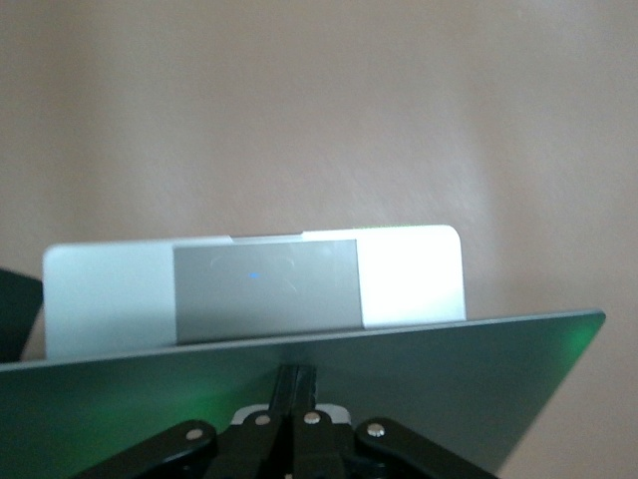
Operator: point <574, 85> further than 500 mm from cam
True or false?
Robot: false
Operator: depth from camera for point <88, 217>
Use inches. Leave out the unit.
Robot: 10.8
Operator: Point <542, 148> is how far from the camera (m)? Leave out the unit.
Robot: 0.337
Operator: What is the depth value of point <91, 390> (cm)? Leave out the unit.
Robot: 16.2
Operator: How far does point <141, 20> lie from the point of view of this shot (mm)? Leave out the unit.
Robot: 291
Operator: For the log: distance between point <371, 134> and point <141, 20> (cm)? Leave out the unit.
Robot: 19.6
